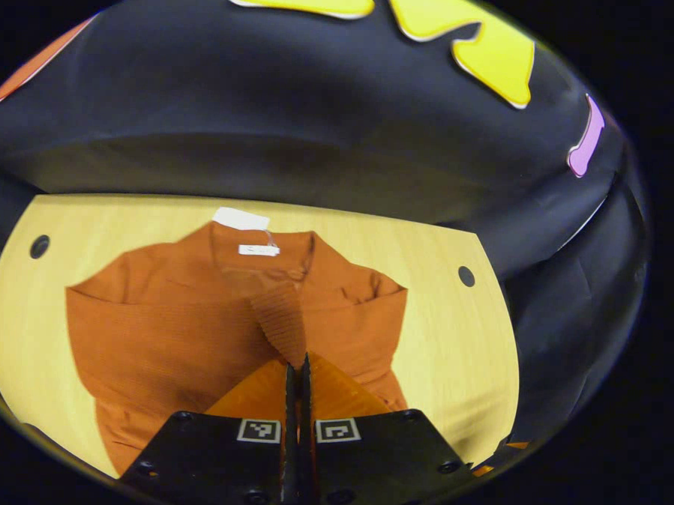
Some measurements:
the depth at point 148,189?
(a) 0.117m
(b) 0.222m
b
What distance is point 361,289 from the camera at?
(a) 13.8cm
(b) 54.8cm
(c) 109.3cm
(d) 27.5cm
d
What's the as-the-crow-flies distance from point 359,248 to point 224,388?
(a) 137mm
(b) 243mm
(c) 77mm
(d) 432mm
b
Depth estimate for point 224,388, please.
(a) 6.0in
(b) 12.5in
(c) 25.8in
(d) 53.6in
a
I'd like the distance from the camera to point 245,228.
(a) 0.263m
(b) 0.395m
a
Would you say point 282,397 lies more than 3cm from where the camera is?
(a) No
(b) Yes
b
